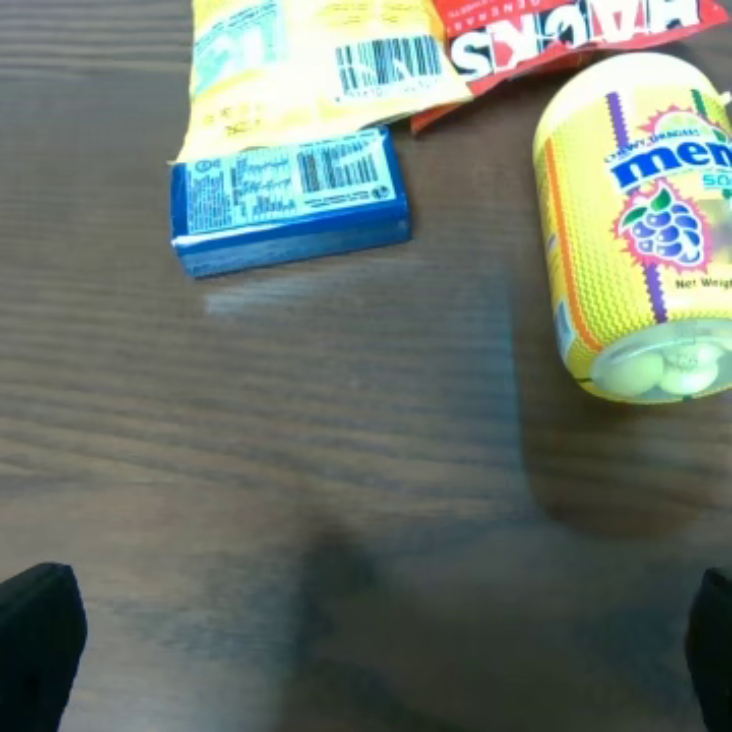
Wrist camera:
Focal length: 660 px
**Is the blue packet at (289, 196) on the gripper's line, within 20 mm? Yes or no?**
no

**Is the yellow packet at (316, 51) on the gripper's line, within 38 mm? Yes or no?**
no

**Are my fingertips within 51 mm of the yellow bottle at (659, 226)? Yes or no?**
no

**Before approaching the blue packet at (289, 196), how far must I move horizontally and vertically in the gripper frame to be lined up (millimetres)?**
29 mm to the left, 27 mm up.

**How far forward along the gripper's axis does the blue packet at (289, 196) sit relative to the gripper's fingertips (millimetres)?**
Approximately 147 mm.

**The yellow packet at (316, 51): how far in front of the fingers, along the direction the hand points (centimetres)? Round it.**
About 19 cm.

